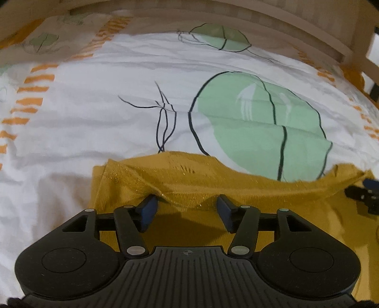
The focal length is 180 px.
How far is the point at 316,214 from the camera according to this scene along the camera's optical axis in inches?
5.61

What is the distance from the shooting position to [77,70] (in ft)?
0.833

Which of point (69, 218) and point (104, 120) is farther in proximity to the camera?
point (104, 120)

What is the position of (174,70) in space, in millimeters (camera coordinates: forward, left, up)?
(270, 21, 147)

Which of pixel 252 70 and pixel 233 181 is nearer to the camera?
pixel 233 181

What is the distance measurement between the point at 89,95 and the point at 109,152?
133 mm

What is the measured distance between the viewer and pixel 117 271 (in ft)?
0.163

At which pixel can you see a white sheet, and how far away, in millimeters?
(94, 119), 215 millimeters

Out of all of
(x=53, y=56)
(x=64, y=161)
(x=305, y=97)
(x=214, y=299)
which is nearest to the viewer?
(x=214, y=299)

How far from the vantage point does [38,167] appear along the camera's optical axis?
0.145 meters

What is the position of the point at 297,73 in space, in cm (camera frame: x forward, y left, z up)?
(38.6, -31.4, 24.1)

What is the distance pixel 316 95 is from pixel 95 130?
1.559ft

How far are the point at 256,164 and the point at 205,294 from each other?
18.0 cm

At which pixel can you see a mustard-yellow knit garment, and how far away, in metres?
(190, 185), 0.157 metres

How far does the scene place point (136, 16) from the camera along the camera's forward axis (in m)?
0.612

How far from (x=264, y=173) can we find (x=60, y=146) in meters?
0.250

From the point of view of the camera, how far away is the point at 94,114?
221 millimetres

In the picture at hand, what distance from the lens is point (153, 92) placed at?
0.259 metres

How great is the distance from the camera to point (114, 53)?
1.212 ft
